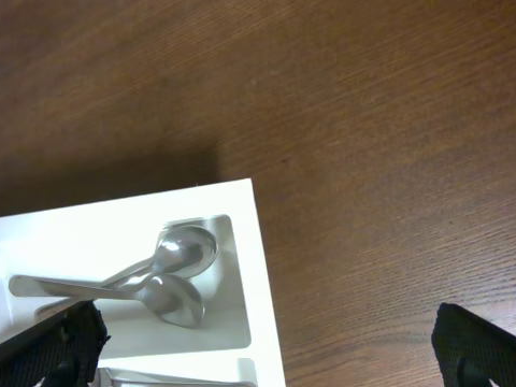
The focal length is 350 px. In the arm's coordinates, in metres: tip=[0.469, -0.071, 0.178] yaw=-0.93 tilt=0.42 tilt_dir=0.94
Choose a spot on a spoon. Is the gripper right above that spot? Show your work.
Spoon: pixel (168, 295)
Going straight down, the gripper lands at: (296, 230)
Offset right in the picture ≈ -0.100 m
Offset up in the picture ≈ -0.052 m
Picture right, in the arm's axes = (cos(yaw), sin(yaw)) = (cos(-0.93), sin(-0.93)) = (0.598, -0.802)
Picture up, in the arm's axes = (-sin(yaw), cos(yaw)) = (0.802, 0.598)
Move = offset right · picture right + offset up · picture up = -0.100 · (0.598, -0.802) + (-0.052) · (0.802, 0.598) = (-0.102, 0.049) m
Goal = tip + move = (0.469, -0.071) + (-0.102, 0.049) = (0.367, -0.022) m
Distance to move = √((-0.102)² + 0.049²) = 0.113 m
Lined up (within 0.02 m)? 0.113 ≥ 0.02, so no
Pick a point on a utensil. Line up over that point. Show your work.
Utensil: pixel (185, 254)
Going straight down, the gripper lands at: (296, 230)
Offset right in the picture ≈ -0.085 m
Offset up in the picture ≈ -0.018 m
Picture right, in the arm's axes = (cos(yaw), sin(yaw)) = (cos(-0.93), sin(-0.93)) = (0.598, -0.802)
Picture up, in the arm's axes = (-sin(yaw), cos(yaw)) = (0.802, 0.598)
Move = offset right · picture right + offset up · picture up = -0.085 · (0.598, -0.802) + (-0.018) · (0.802, 0.598) = (-0.065, 0.057) m
Goal = tip + move = (0.469, -0.071) + (-0.065, 0.057) = (0.404, -0.014) m
Distance to move = √((-0.065)² + 0.057²) = 0.086 m
Lined up before the move (within 0.02 m)? 0.086 ≥ 0.02, so no
